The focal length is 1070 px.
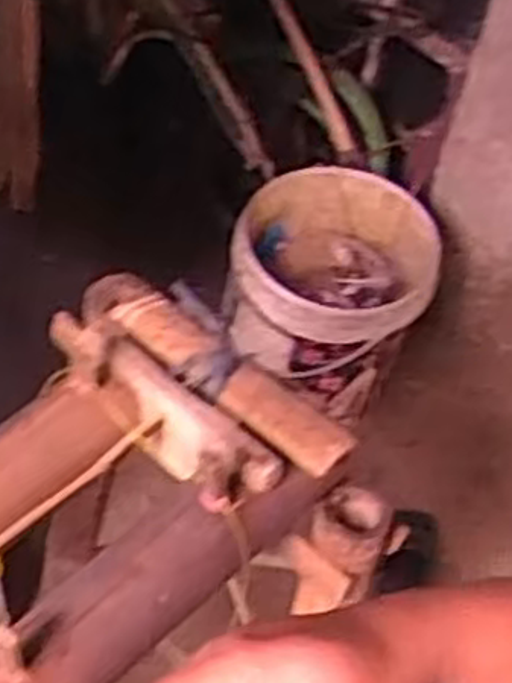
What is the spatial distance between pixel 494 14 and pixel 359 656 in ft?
4.697

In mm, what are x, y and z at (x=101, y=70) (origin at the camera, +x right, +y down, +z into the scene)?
(-298, -509, 2114)

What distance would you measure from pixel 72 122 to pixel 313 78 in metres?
0.510

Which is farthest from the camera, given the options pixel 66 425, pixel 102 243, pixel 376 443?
pixel 102 243

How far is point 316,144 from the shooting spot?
2015 millimetres

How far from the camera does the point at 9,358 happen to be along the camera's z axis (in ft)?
7.263

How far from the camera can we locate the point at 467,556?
1.801 meters

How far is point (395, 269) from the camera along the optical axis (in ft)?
5.919

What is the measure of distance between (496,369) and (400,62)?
22.40 inches

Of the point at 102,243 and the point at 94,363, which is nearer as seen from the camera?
the point at 94,363

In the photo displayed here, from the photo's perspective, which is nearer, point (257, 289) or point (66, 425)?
point (66, 425)

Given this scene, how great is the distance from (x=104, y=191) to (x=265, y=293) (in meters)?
0.717

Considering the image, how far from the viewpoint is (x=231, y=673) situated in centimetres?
41.0

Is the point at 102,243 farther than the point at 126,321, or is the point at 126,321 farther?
the point at 102,243

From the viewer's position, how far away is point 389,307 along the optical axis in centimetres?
165.7

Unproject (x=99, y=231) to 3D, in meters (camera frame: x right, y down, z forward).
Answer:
(-0.331, -0.229, 2.296)

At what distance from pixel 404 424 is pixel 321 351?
0.326m

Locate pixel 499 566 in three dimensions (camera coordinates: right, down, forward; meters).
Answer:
(0.406, 0.378, 1.801)

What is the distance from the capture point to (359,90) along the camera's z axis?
1967 millimetres

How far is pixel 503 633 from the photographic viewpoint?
45.9 cm

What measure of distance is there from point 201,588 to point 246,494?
0.242 feet

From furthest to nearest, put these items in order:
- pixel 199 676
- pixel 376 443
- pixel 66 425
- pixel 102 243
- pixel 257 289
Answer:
pixel 102 243, pixel 376 443, pixel 257 289, pixel 66 425, pixel 199 676

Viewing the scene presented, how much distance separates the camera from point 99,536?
1.358 meters
